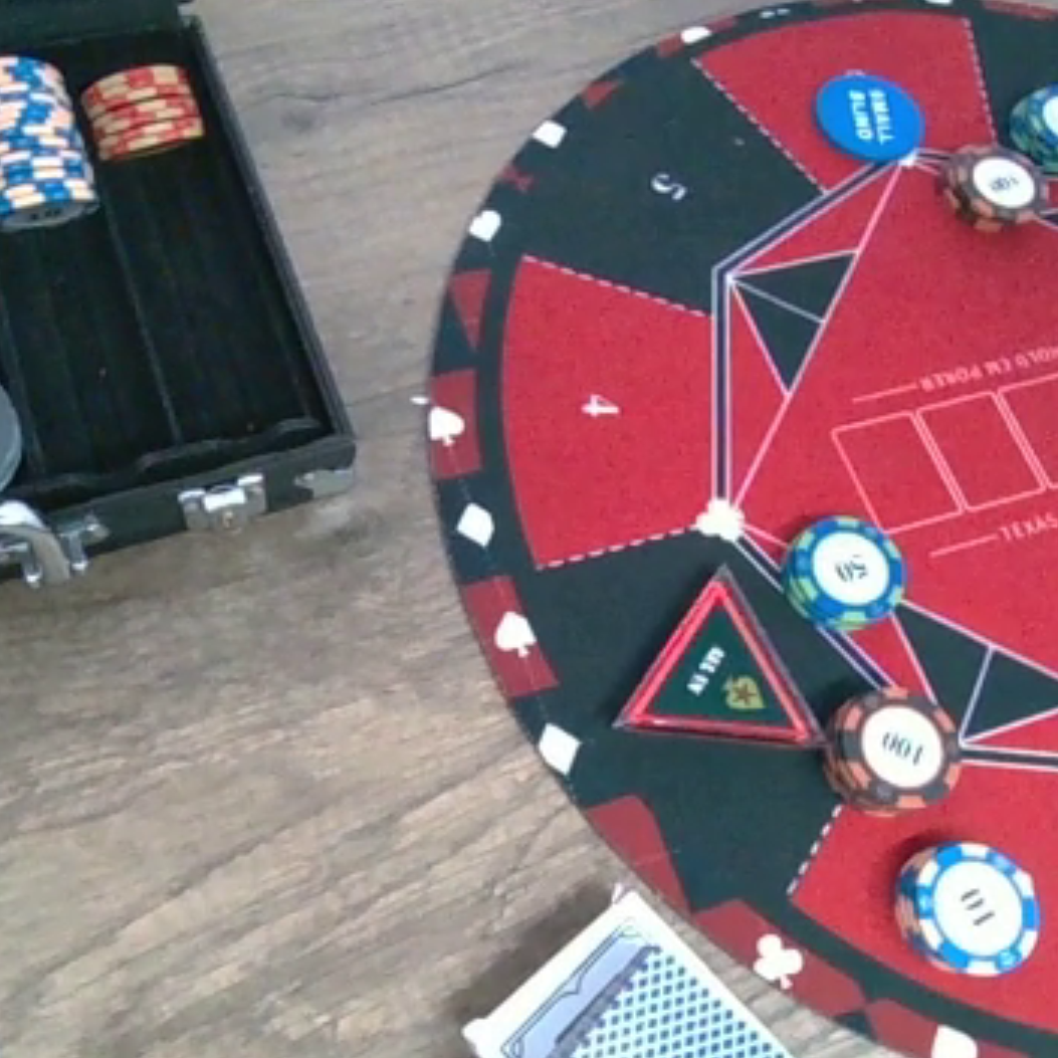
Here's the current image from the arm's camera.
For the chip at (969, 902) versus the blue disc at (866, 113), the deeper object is the blue disc.
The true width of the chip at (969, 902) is 4 cm.
